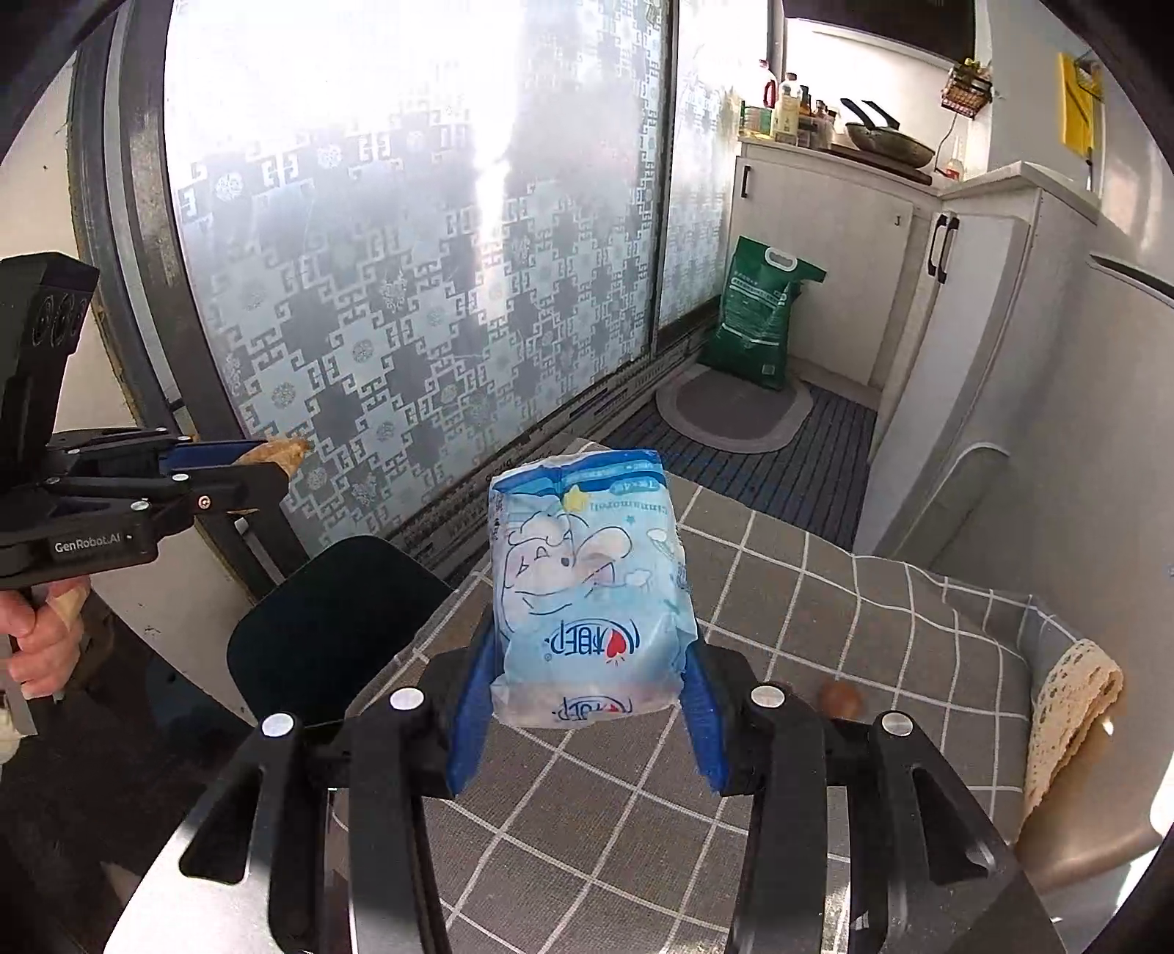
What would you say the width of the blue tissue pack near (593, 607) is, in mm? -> 48
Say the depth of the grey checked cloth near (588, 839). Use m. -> 0.115
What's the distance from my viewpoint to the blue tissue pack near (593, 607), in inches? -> 4.0
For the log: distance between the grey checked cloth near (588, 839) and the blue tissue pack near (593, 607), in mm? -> 87
